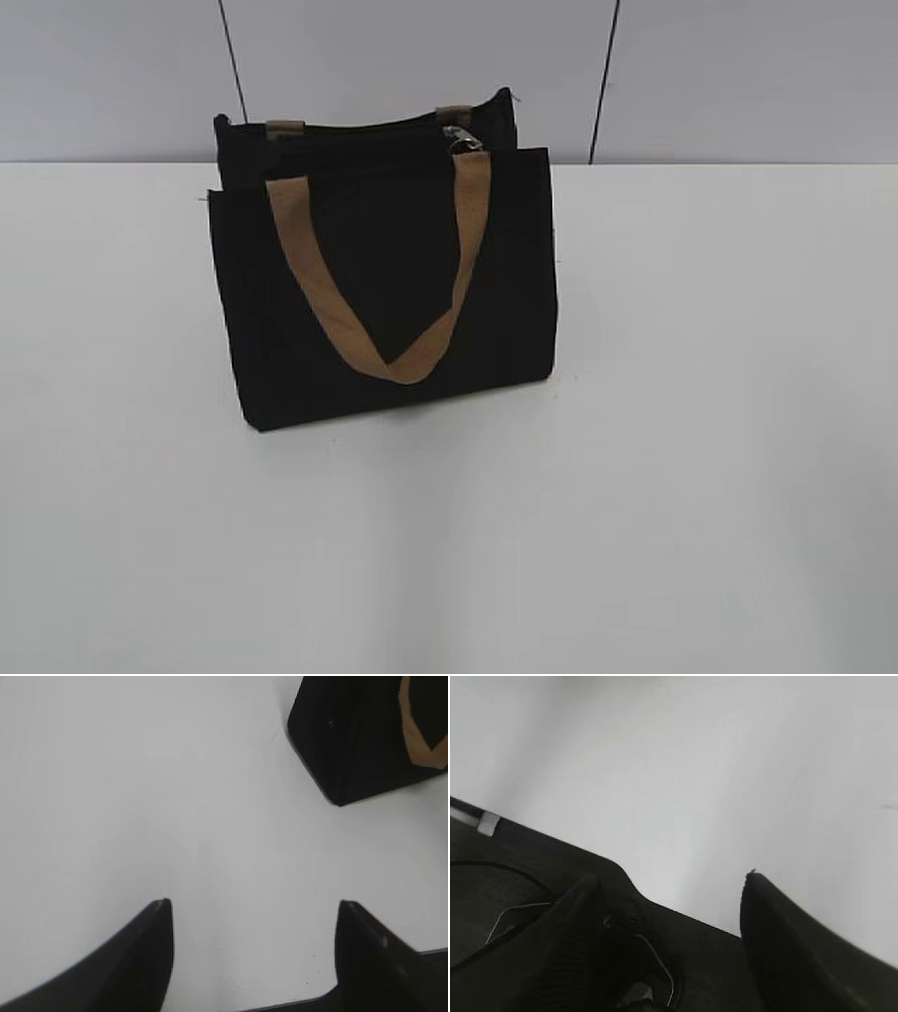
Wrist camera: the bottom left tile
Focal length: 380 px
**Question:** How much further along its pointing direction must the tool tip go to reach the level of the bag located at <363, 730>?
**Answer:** Estimated 31.9cm.

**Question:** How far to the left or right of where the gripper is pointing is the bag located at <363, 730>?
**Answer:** Best guess: 12.0cm to the right.

